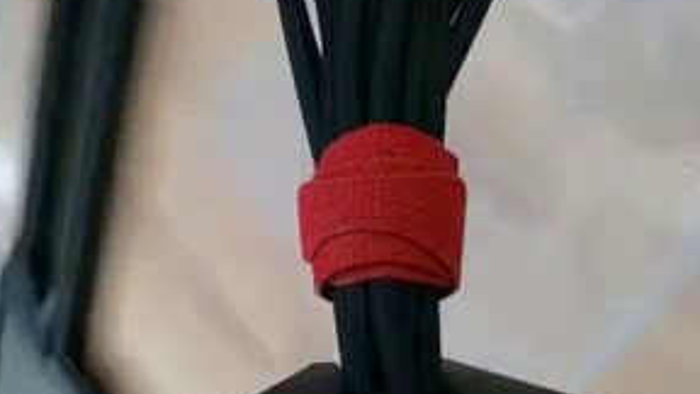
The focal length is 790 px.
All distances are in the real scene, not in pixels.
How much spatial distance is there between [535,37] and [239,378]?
0.222 meters

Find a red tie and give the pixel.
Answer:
(380, 210)

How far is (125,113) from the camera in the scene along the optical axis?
41.6 cm

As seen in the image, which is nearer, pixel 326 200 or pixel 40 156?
pixel 326 200

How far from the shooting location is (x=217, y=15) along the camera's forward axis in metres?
0.354

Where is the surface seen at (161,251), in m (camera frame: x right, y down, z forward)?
(-0.101, 0.029, 0.413)

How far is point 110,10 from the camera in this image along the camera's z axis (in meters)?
0.384

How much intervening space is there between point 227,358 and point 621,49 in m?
0.242

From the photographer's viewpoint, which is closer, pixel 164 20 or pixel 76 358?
pixel 164 20

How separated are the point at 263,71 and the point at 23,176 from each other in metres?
0.224

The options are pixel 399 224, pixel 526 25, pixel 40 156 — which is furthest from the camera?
pixel 40 156

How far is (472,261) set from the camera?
0.913 ft

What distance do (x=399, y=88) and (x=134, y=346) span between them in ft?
1.265

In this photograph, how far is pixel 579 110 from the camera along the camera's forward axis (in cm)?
24.3

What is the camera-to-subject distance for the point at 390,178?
0.310 ft

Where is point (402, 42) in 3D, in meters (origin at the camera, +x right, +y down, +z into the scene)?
(0.006, -0.019, 0.102)

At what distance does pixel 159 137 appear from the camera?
39.8cm

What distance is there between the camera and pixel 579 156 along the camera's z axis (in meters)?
0.245
